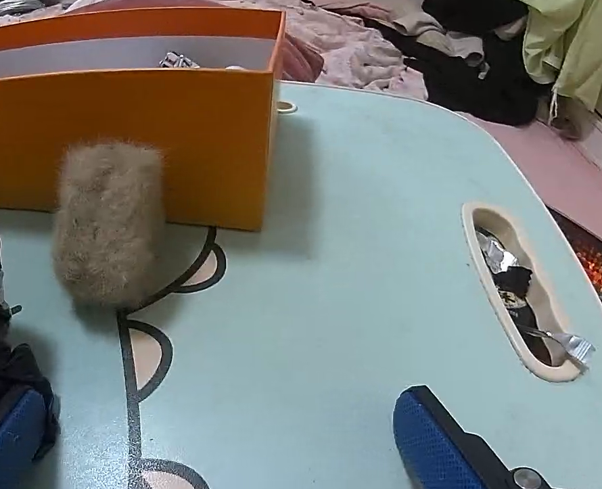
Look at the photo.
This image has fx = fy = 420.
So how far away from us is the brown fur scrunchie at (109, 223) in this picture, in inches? 4.6
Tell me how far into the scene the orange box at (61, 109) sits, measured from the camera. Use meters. 0.128
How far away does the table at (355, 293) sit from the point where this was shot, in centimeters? 15.3
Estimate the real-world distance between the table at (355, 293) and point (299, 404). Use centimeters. 5.1
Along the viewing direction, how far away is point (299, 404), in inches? 4.6
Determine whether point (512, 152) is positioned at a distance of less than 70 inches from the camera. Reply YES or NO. YES
